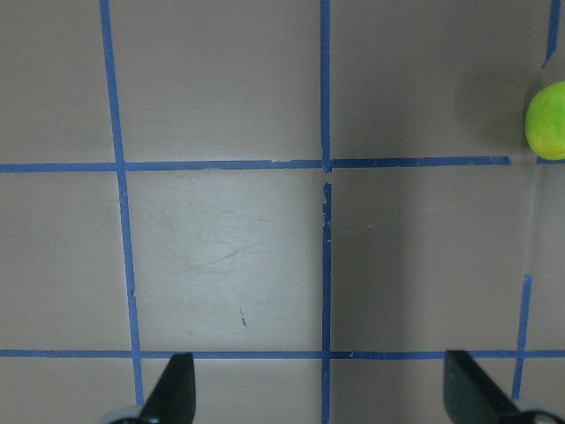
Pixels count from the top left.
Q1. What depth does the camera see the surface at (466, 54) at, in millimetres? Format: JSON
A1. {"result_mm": 441}

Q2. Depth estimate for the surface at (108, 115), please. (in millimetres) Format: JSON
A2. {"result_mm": 465}

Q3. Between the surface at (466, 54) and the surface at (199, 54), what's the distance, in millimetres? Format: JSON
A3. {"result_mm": 290}

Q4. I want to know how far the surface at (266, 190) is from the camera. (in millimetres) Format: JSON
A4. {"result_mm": 476}

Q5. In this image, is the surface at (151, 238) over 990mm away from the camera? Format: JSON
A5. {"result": false}

